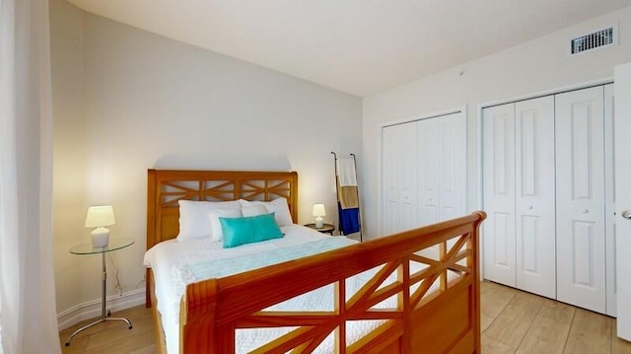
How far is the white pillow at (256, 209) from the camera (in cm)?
261.3
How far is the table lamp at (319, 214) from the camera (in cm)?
339.3
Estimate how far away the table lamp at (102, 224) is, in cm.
199.2
